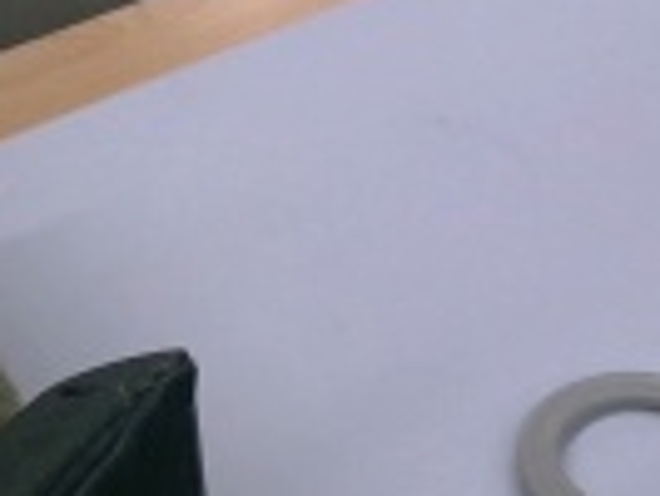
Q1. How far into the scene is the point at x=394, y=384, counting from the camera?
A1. 31.5 cm

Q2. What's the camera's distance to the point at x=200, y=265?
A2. 36.6 cm

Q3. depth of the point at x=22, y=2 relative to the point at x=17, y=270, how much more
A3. 138.9 cm

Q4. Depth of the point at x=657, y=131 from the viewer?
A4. 38.6 cm

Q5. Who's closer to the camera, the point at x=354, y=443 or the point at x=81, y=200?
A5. the point at x=354, y=443

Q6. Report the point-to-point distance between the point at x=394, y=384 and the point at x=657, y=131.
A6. 14.9 cm

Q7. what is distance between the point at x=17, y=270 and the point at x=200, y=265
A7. 5.9 cm

